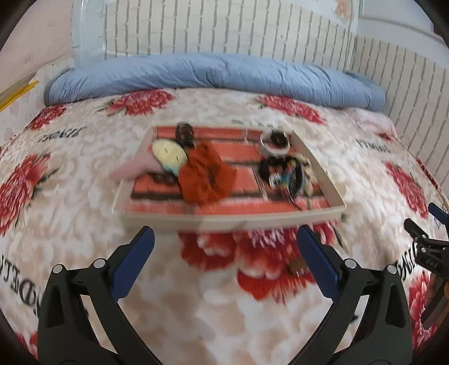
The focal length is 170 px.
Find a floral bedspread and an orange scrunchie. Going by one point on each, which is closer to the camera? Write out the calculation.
Floral bedspread: at (214, 298), depth ≈ 15.2 cm
Orange scrunchie: at (206, 179), depth ≈ 23.1 cm
Depths: 15.2 < 23.1
Closer to the camera: floral bedspread
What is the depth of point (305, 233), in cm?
9.9
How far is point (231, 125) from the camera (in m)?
0.37
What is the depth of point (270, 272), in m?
0.18
